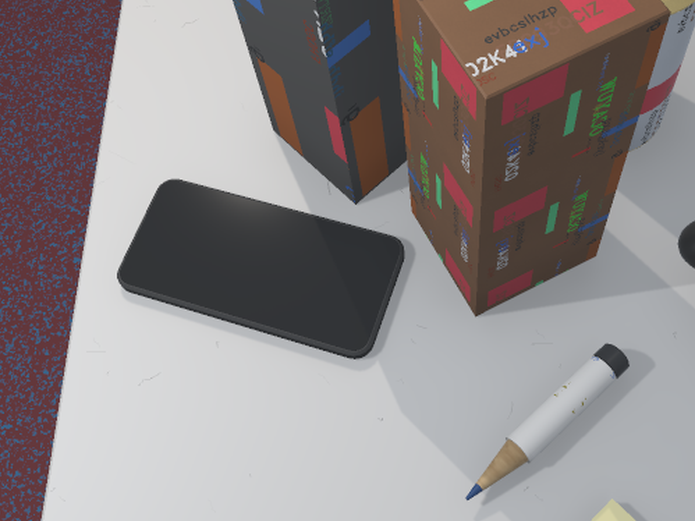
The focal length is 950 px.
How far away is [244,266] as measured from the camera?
1.655ft

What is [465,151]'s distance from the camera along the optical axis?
364mm

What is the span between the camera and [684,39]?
1.448 feet

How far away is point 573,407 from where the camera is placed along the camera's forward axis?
1.468 feet

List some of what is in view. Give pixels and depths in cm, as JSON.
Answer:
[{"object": "phone", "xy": [263, 266], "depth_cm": 50.3}, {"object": "box", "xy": [520, 94], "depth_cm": 32.1}, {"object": "marker", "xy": [555, 414], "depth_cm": 44.6}]

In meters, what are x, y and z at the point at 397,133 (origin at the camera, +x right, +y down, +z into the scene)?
(0.027, -0.067, 0.500)

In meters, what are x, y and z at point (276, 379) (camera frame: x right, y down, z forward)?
(-0.036, 0.061, 0.484)

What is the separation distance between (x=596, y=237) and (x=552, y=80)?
0.544ft

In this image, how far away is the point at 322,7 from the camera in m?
0.378

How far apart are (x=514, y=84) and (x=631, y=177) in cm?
22.1

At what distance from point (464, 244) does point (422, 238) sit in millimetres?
75

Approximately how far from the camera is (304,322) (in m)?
0.487

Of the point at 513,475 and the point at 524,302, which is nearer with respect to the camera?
the point at 513,475

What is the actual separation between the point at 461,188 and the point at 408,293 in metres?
0.113

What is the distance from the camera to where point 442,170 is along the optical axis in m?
0.412

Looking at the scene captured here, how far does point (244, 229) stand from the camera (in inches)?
20.25

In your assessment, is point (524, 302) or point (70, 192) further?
point (70, 192)
